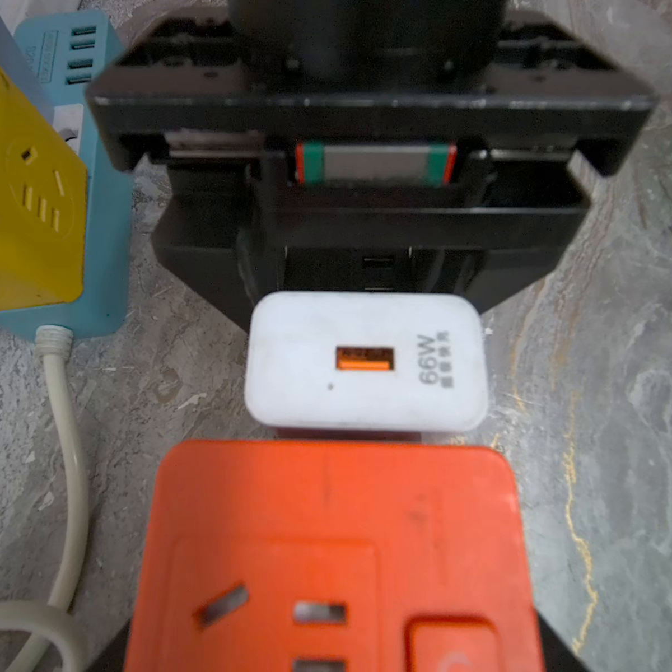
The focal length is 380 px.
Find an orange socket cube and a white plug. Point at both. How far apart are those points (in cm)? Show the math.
Orange socket cube: pixel (336, 551), depth ≈ 5.6 cm
White plug: pixel (366, 360), depth ≈ 7.5 cm
Difference in the image plane ≈ 2.7 cm
Depth difference = 7.5 − 5.6 = 1.9 cm
Straight-line distance = √(difference in the image plane² + depth difference²) = √(2.7² + 1.9²) = 3.3 cm
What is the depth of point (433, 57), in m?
0.065
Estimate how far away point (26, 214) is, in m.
0.120
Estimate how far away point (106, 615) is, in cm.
14.1
